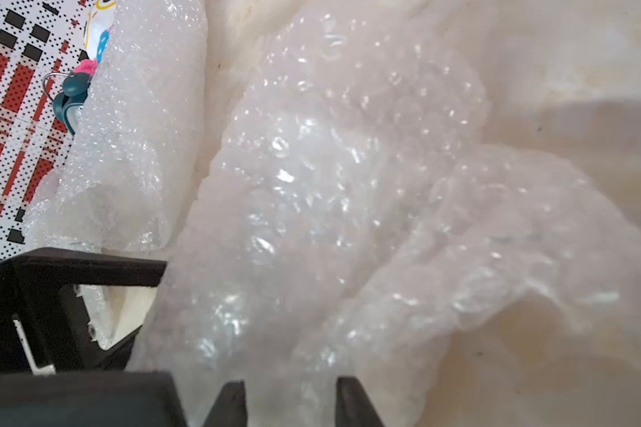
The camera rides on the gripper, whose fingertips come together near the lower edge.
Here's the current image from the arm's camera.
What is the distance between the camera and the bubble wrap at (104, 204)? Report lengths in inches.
11.6
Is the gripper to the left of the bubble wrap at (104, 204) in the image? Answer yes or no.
no
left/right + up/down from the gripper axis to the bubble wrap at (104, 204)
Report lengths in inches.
left by 5.6, then down by 1.9
